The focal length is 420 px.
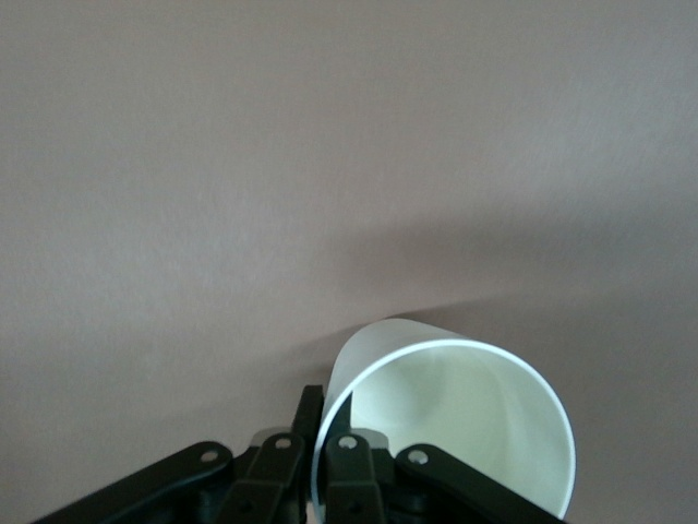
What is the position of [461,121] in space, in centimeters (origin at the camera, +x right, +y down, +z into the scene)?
(5.3, -7.0, 20.4)

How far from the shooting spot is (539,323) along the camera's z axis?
20.7 cm

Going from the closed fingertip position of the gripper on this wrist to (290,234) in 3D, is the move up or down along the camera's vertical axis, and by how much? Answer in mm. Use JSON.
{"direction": "up", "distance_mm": 78}

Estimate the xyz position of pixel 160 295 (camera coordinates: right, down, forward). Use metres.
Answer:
(-0.096, 0.014, 0.212)

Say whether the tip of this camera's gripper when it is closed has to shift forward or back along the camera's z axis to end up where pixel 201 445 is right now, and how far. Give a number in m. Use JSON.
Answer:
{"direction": "back", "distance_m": 0.051}

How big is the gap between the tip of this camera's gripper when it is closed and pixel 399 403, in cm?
5.6

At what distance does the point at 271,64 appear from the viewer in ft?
0.676

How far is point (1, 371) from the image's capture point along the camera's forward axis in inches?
8.51

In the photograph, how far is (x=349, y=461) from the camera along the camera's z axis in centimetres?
11.0

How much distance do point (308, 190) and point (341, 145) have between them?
27mm

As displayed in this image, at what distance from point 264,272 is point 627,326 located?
7.12 inches

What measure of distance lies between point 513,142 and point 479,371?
11.0cm

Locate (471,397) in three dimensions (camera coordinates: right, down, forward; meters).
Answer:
(0.054, 0.060, 0.192)

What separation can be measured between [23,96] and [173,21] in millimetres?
85

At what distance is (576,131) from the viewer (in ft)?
0.667

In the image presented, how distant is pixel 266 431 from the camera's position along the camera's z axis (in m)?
0.127

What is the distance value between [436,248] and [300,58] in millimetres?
114

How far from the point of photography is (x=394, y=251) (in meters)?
0.208

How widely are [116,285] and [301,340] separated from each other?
3.86 inches

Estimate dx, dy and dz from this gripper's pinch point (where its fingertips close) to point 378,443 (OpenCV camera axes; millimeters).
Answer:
(19, -5, -29)

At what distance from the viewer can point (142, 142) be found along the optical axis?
209 millimetres

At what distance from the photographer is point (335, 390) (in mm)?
143
